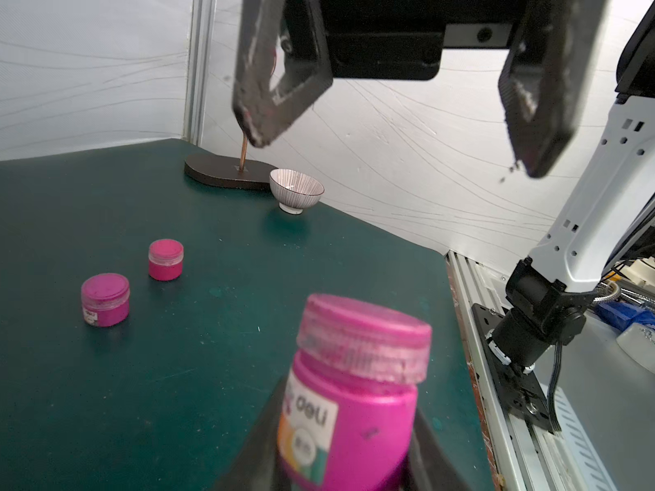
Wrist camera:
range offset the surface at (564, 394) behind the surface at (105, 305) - 12.8 cm.
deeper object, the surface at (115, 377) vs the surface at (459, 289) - The surface at (459, 289).
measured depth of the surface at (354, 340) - 6.1 cm.
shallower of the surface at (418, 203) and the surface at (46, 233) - The surface at (46, 233).
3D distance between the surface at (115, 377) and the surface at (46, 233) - 21.1 cm.
